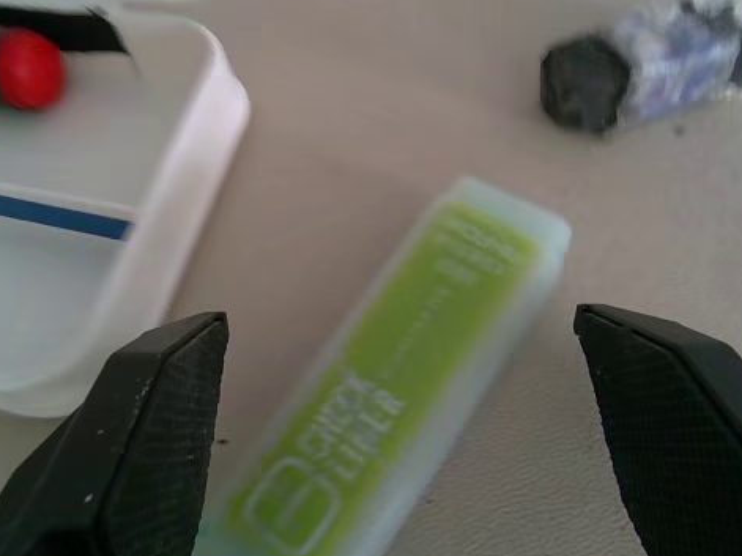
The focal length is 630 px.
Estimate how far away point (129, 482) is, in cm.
6.1
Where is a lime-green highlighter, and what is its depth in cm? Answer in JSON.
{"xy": [304, 522], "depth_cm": 9.2}
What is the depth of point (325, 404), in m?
0.100
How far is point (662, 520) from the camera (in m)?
0.075
